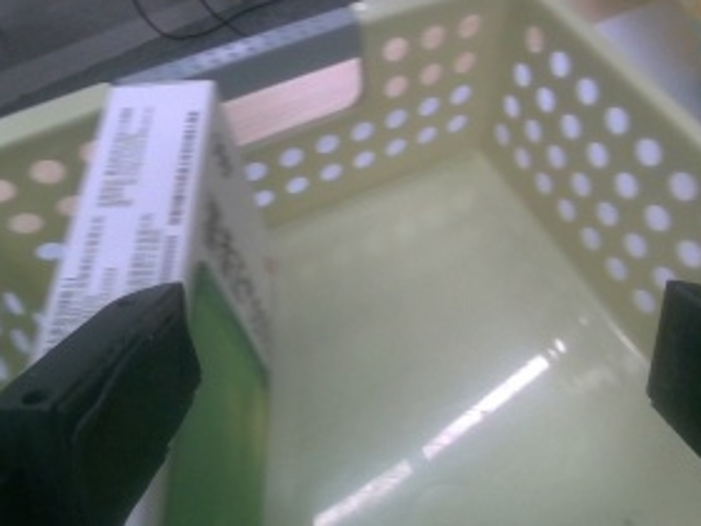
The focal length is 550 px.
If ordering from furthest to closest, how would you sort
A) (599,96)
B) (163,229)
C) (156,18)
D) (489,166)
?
1. (156,18)
2. (489,166)
3. (599,96)
4. (163,229)

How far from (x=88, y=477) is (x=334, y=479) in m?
0.132

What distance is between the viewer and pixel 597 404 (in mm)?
190

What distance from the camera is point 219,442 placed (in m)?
0.137

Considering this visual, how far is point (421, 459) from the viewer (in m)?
0.184

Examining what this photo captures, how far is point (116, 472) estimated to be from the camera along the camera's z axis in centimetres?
6.8

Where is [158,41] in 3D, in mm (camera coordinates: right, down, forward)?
(-456, -529, 1318)

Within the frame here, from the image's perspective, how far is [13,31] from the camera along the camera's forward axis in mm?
1362

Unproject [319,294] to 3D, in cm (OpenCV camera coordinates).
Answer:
(-1.2, 1.3, 21.7)

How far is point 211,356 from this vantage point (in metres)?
0.134

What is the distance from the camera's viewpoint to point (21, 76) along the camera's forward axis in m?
1.284

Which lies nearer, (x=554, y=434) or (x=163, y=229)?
(x=163, y=229)

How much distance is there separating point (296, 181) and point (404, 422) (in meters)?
0.101

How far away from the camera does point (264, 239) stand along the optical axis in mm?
207

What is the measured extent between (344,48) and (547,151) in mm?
88

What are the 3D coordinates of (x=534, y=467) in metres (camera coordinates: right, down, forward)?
(0.063, 0.070, 0.181)

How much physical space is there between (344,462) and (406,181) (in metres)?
0.123

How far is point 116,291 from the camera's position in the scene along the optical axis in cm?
11.6

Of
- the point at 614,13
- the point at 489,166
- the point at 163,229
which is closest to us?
the point at 163,229

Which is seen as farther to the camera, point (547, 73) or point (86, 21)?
point (86, 21)

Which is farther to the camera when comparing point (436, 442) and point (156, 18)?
point (156, 18)

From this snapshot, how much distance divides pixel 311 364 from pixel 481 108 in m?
0.129

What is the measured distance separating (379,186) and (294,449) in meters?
0.116
